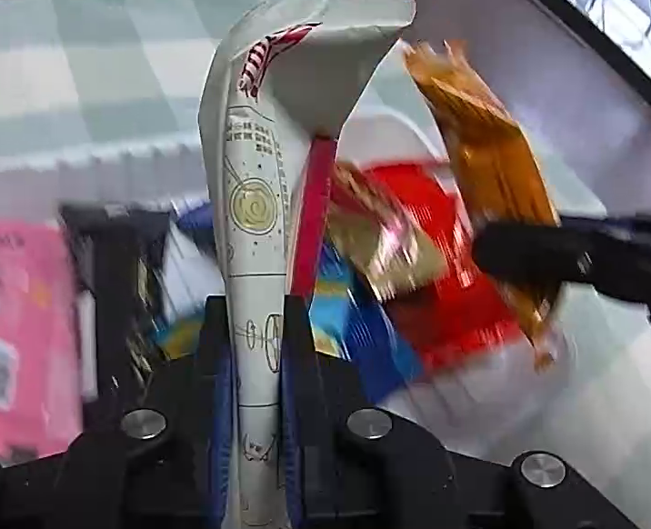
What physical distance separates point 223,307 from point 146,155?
0.539ft

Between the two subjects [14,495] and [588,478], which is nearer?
[14,495]

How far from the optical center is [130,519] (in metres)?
0.069

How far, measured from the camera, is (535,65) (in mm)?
1750

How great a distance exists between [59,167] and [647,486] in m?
0.370

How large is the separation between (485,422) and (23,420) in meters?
0.212

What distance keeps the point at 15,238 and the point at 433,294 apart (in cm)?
19.0

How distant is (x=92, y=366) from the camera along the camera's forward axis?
0.183m

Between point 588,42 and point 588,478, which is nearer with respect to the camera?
point 588,478

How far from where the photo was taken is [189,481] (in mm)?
75

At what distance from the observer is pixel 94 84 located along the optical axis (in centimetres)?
29.4

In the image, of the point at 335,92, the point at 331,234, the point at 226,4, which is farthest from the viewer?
the point at 226,4

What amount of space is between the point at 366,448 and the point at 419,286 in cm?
18.3

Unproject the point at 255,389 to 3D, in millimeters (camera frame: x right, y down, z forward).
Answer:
(-12, 23, 99)

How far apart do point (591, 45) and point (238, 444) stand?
2.489 metres

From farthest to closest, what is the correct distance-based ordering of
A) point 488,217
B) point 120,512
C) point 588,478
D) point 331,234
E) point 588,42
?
point 588,42
point 588,478
point 331,234
point 488,217
point 120,512

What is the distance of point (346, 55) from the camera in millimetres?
129

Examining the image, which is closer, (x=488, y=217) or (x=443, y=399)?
(x=488, y=217)

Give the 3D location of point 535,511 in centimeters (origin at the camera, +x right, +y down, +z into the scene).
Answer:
(3.0, 3.5, 6.9)

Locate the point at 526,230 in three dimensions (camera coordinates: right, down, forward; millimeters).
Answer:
(66, -9, 175)

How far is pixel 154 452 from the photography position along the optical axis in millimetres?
77

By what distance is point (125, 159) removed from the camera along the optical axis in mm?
245

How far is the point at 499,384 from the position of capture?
0.287 meters
